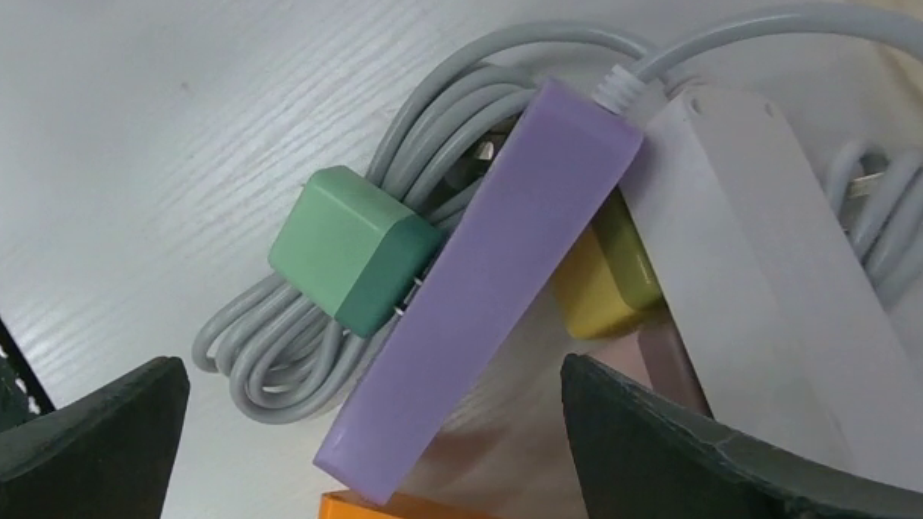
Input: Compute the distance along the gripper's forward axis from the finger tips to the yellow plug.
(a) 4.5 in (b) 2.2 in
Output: (b)
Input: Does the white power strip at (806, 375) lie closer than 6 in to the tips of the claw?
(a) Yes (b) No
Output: (a)
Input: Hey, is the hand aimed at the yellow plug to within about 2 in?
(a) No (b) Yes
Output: (a)
